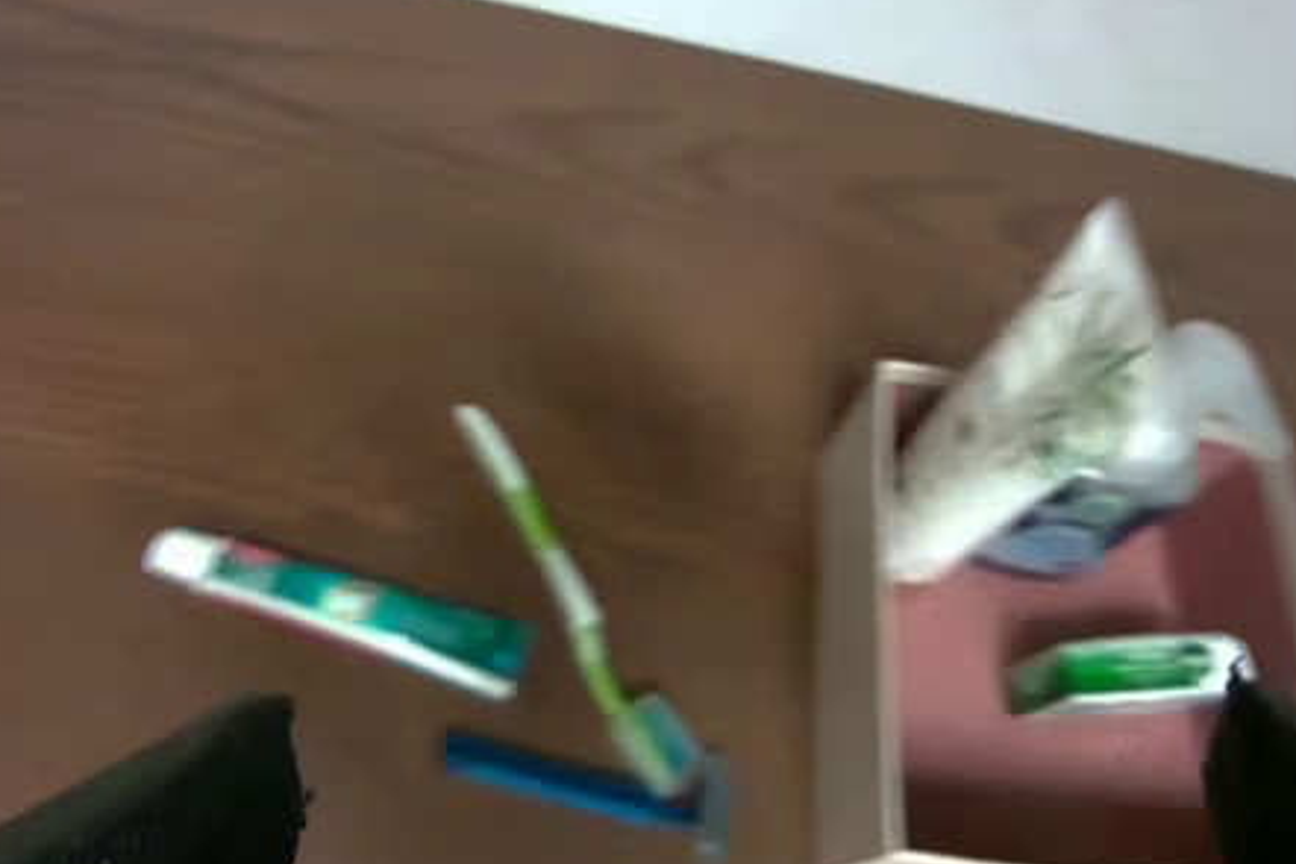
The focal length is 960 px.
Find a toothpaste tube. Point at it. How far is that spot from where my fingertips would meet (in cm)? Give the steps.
Where the fingertips would meet: pixel (725, 737), depth: about 9.5 cm
Toothpaste tube: pixel (465, 645), depth: about 38.2 cm
Ahead = object depth - fingertip depth = 38.2 - 9.5 = 28.7 cm
Right of the fingertips: about -10.7 cm
Down from the fingertips: about 6.5 cm
Straight-line distance = sqrt(ahead^2 + right^2 + down^2) = sqrt(28.7^2 + (-10.7)^2 + 6.5^2) = 31.3 cm
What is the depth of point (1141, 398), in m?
0.276
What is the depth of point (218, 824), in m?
0.081
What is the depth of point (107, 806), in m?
0.069
